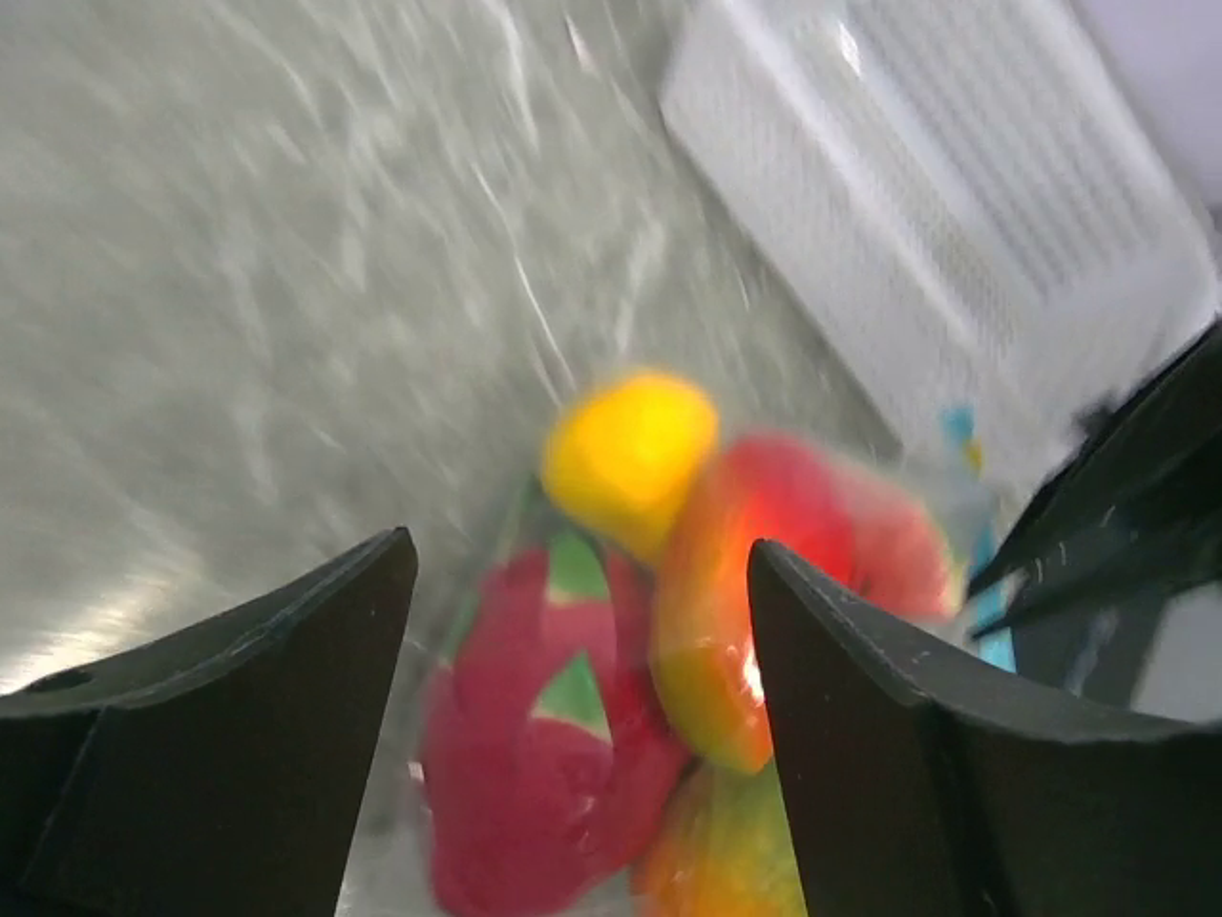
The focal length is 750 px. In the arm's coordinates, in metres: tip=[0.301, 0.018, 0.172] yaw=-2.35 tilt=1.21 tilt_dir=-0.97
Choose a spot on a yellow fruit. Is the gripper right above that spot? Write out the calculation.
Yellow fruit: at (625, 449)
Spot straight below the gripper: (404, 611)
Error right in the image ~ 0.053 m
Error up in the image ~ 0.053 m
Image right, in the arm's axes = (cos(yaw), sin(yaw)) = (cos(-2.35), sin(-2.35)) = (-0.703, -0.711)
Image up, in the arm's axes = (-sin(yaw), cos(yaw)) = (0.711, -0.703)
Move = error right * image right + error up * image up = 0.053 * (-0.703, -0.711) + 0.053 * (0.711, -0.703) = (0.000, -0.075) m
Goal = tip + move = (0.301, 0.018) + (0.000, -0.075) = (0.301, -0.057) m
Length of the move = sqrt(0.000**2 + (-0.075)**2) = 0.075 m
Lined up (within 0.02 m)? 0.075 >= 0.02, so no
